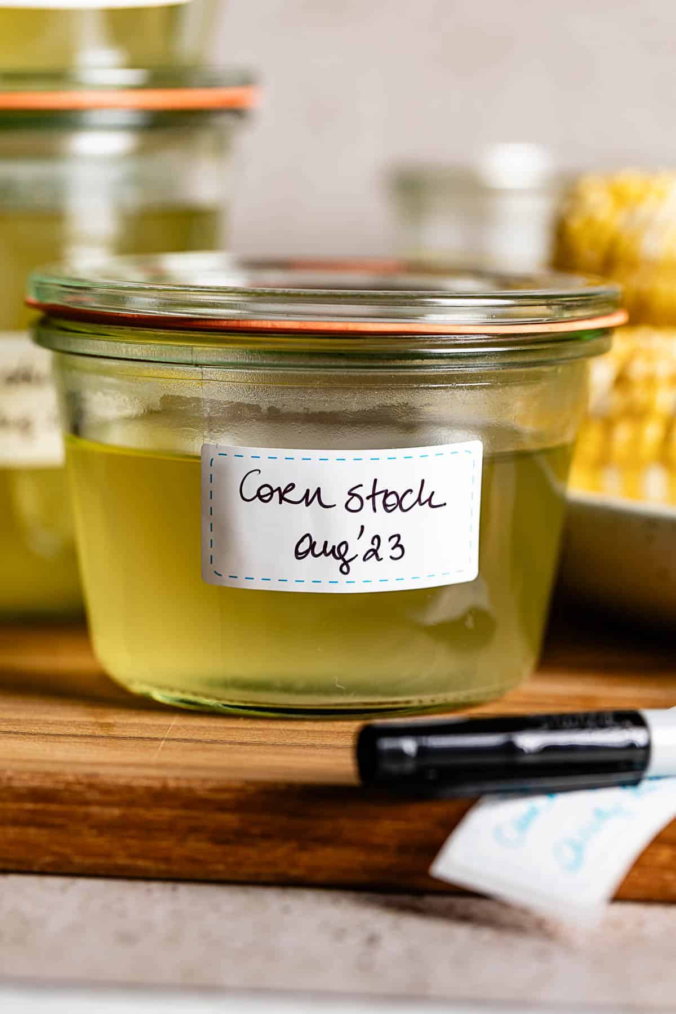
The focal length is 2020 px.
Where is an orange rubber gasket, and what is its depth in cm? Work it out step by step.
Position in the image: (329, 325)
Opposite edges: (25, 301), (625, 321)
Apparent span = √((625 − 25)² + (321 − 301)²) = 600 px
Physical span ≈ 10.8 cm
Distance = focal length × physical span ÷ apparent span = 2020 × 10.8 ÷ 600 = 36.4 cm
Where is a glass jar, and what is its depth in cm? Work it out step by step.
Position in the image: (318, 472)
Opposite edges: (67, 461), (561, 485)
Apparent span = √((561 − 67)² + (485 − 461)²) = 495 px
Physical span ≈ 9.2 cm
Distance = focal length × physical span ÷ apparent span = 2020 × 9.2 ÷ 495 = 37.5 cm
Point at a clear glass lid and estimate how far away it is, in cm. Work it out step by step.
Position in the image: (320, 297)
Opposite edges: (29, 289), (625, 314)
Apparent span = √((625 − 29)² + (314 − 289)²) = 597 px
Physical span ≈ 11.0 cm
Distance = focal length × physical span ÷ apparent span = 2020 × 11.0 ÷ 597 = 37.2 cm
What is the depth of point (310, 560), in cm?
36.7
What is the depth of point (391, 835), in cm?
35.2
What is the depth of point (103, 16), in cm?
43.0
